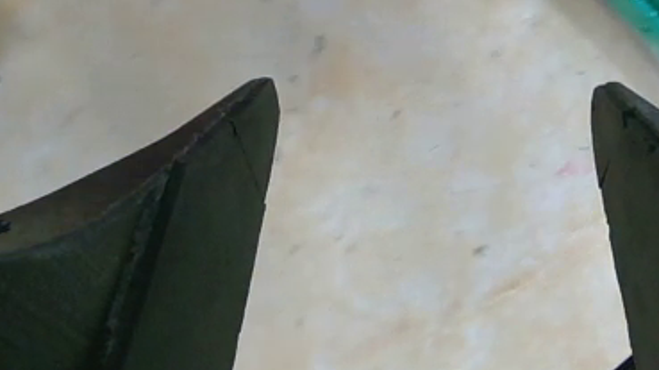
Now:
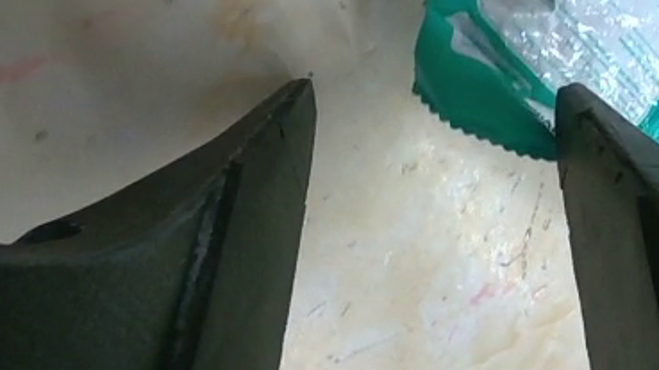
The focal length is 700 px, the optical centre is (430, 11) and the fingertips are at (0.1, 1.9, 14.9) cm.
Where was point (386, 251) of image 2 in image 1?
[483, 116]
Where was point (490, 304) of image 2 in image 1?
[573, 180]
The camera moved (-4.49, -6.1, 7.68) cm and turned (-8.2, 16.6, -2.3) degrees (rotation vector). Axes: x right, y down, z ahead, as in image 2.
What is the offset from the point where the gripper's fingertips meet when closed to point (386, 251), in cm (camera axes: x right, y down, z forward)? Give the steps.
Match in image 1: (483, 116)
Lens distortion: small
Without the rotation = (483, 116) rotated by (8.2, -16.6, 2.3) degrees = (276, 13)
Disparity in y = 13 − 251 = -238 px
Pixels from centre = 13 − 11 = 2 px
Depth = (focal length × move down − pixels from centre × move ahead) / disparity = (700 × (-6.1) − 2 × 7.68) / (-238) = (-4270 − 15.36) / (-238) = -4285.36 / (-238) = 18.0 cm
Right of the camera = (x − centre x) × depth / focal length = (386 − 430) × 18.0 / 700 = -1.1 cm
Down from the camera = (y − centre y) × depth / focal length = (251 − 11) × 18.0 / 700 = 6.2 cm
Offset = (right, down, depth) − fingertips = (-1.1, 6.2, 18.0) − (0.1, 1.9, 14.9) = (-1.2, 4.3, 3.1) cm
Between the fingers? no
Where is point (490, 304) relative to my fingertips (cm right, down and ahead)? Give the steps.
Match in image 1: (573, 180)
Lens distortion: small
Without the rotation = (573, 180) rotated by (8.2, -16.6, 2.3) degrees = (362, 76)
Disparity in y = 76 − 304 = -228 px
Pixels from centre = 76 − 11 = 65 px
Depth = (focal length × move down − pixels from centre × move ahead) / disparity = (700 × (-6.1) − 65 × 7.68) / (-228) = (-4270 − 499.2) / (-228) = -4769.2 / (-228) = 20.9 cm
Right of the camera = (x − centre x) × depth / focal length = (490 − 430) × 20.9 / 700 = 1.8 cm
Down from the camera = (y − centre y) × depth / focal length = (304 − 11) × 20.9 / 700 = 8.7 cm
Offset = (right, down, depth) − fingertips = (1.8, 8.7, 20.9) − (0.1, 1.9, 14.9) = (1.7, 6.8, 6.0) cm
Between the fingers? no
